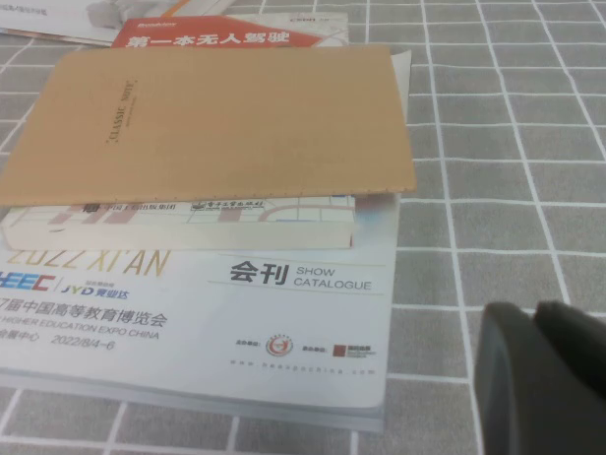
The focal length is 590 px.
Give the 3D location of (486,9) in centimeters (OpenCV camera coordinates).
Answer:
(15.5, -18.5, 51.1)

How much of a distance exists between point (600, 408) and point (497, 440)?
0.096 feet

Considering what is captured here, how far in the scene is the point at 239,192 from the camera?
29.2 cm

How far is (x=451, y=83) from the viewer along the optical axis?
425 mm

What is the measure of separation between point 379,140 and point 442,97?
12.1 centimetres

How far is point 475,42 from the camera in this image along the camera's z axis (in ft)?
1.534

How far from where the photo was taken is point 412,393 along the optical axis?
244 millimetres

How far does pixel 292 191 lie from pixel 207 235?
0.157ft

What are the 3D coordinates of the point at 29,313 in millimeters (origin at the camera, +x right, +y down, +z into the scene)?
(-129, 41, 282)

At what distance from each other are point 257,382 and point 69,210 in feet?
0.433

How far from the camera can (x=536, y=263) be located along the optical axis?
0.293m

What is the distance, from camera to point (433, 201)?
13.07 inches

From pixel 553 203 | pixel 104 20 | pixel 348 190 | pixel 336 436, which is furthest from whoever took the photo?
pixel 104 20

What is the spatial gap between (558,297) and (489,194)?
3.06 inches

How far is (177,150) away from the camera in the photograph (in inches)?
12.42

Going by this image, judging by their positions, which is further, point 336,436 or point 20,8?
point 20,8

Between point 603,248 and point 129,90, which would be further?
point 129,90

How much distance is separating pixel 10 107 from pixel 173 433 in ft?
1.010

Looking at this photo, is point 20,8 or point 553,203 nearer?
point 553,203

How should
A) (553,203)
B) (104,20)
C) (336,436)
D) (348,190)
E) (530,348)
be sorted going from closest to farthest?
(530,348), (336,436), (348,190), (553,203), (104,20)

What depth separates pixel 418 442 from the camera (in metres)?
0.228

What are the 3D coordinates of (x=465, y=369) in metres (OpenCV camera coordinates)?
(0.068, 0.060, 0.251)

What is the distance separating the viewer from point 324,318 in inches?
10.55
